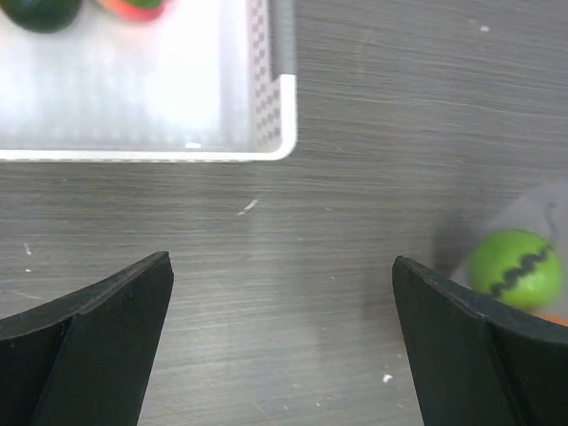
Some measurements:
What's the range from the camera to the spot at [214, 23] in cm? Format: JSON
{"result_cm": 34.9}
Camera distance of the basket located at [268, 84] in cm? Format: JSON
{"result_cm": 31.2}
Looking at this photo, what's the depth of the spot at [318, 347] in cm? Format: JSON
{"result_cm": 38.0}
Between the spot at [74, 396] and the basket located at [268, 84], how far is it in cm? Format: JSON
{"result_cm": 27.6}
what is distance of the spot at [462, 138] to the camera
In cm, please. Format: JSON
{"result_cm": 43.3}
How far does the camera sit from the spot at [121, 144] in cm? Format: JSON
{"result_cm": 32.4}
